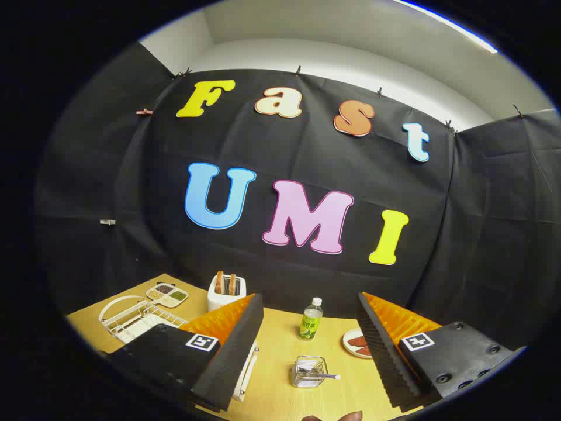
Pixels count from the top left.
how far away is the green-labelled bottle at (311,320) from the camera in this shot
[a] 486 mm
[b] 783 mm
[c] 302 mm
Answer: [a]
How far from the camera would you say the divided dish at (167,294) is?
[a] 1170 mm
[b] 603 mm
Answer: [b]
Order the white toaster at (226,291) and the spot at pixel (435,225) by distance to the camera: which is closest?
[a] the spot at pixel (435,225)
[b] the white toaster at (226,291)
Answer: [b]
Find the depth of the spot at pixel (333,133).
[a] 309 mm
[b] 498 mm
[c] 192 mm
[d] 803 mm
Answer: [d]
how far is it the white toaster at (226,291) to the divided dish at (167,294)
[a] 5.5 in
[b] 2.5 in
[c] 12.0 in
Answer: [c]
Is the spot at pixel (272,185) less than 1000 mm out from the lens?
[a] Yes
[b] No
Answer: [a]
